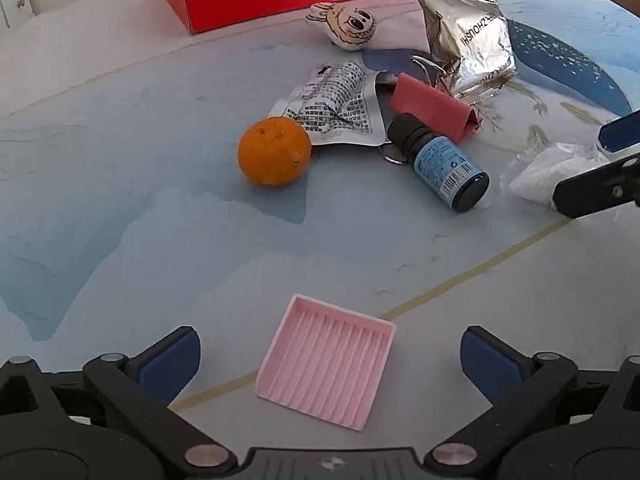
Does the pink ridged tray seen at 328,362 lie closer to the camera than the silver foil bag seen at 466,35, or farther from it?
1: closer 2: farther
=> 1: closer
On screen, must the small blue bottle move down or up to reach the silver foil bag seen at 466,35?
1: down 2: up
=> 2: up
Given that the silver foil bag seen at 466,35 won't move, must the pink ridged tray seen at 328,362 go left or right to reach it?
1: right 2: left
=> 1: right
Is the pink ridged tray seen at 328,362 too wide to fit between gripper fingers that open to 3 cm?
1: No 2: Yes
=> 2: Yes
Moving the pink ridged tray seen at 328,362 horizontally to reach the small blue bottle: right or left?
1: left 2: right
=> 2: right
